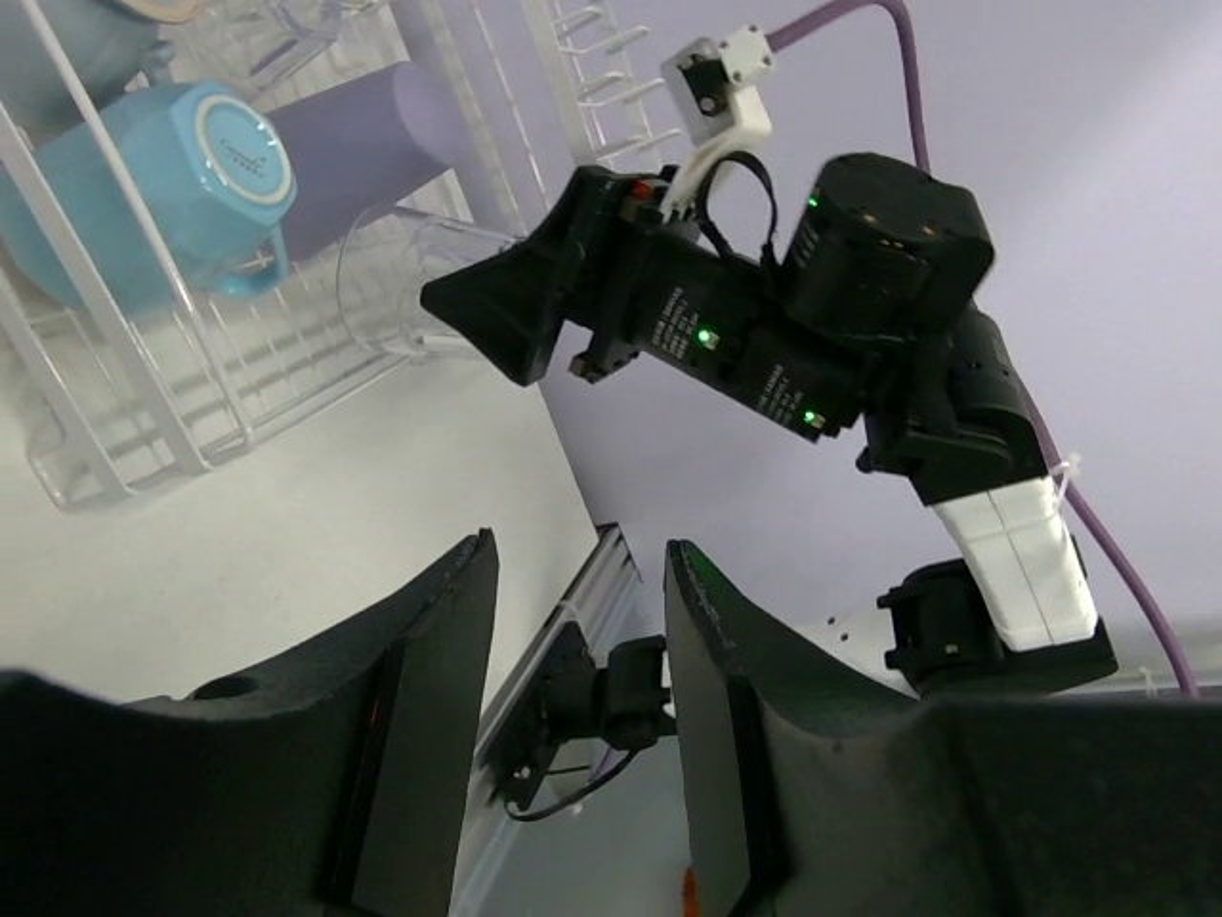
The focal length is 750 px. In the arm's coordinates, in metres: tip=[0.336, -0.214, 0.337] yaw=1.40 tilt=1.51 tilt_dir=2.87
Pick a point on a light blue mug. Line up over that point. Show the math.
Light blue mug: at (205, 161)
Going straight down, the gripper lands: left of the image
Error right in the image ≈ -0.032 m, ignoring height (the point only appears right of the landing spot because of the viewpoint)
Error up in the image ≈ 0.197 m
Image right, in the arm's axes = (cos(yaw), sin(yaw)) = (cos(1.40), sin(1.40)) = (0.170, 0.985)
Image up, in the arm's axes = (-sin(yaw), cos(yaw)) = (-0.985, 0.170)
Move = error right × image right + error up × image up = -0.032 × (0.170, 0.985) + 0.197 × (-0.985, 0.170) = (-0.199, 0.002) m
Goal = tip + move = (0.336, -0.214) + (-0.199, 0.002) = (0.137, -0.212) m
Length of the move = √((-0.199)² + 0.002²) = 0.199 m
Lined up before moving (within 0.02 m)? 0.199 ≥ 0.02, so no
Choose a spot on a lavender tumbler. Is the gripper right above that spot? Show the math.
Lavender tumbler: at (371, 138)
Going straight down, the gripper lands: left of the image
Error right in the image ≈ 0.047 m
Error up in the image ≈ 0.329 m
Image right, in the arm's axes = (cos(yaw), sin(yaw)) = (cos(1.40), sin(1.40)) = (0.170, 0.985)
Image up, in the arm's axes = (-sin(yaw), cos(yaw)) = (-0.985, 0.170)
Move = error right × image right + error up × image up = 0.047 × (0.170, 0.985) + 0.329 × (-0.985, 0.170) = (-0.316, 0.102) m
Goal = tip + move = (0.336, -0.214) + (-0.316, 0.102) = (0.020, -0.112) m
Length of the move = √((-0.316)² + 0.102²) = 0.332 m
Lined up (within 0.02 m)? 0.332 ≥ 0.02, so no
